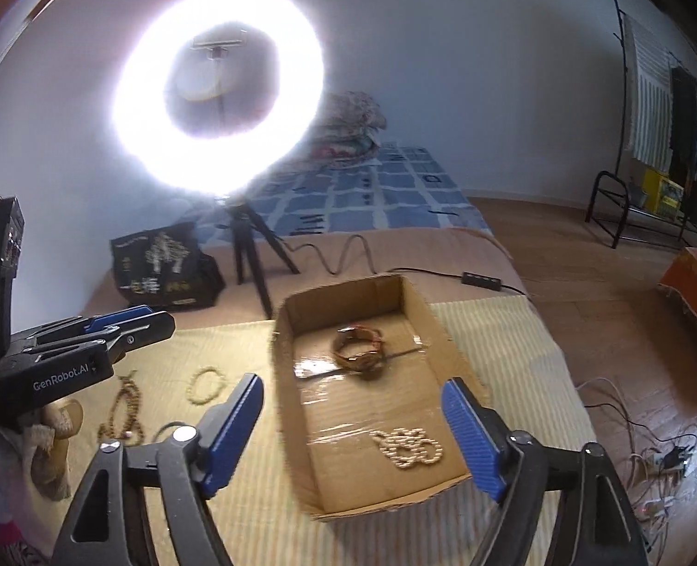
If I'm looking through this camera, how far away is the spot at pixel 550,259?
Approx. 1025 millimeters.

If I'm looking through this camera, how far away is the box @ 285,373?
Approx. 288 millimeters.

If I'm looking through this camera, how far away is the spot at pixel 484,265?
Approx. 477 millimeters.

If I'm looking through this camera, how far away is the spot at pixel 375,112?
Approx. 956 millimeters.

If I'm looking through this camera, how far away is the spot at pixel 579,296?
Approx. 828 millimeters.

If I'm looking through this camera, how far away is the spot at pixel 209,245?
Approx. 670 millimeters.

